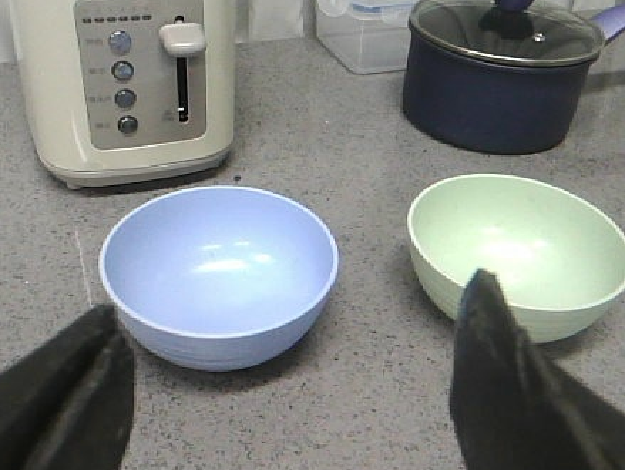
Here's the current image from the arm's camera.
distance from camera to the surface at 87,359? It's roughly 9.7cm from the lens.
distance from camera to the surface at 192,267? It's roughly 44.8cm from the lens.
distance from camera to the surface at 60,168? It's roughly 50.7cm from the lens.
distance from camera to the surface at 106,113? It's roughly 48.2cm from the lens.
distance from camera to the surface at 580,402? It's roughly 8.6cm from the lens.
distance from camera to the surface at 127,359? It's roughly 10.9cm from the lens.
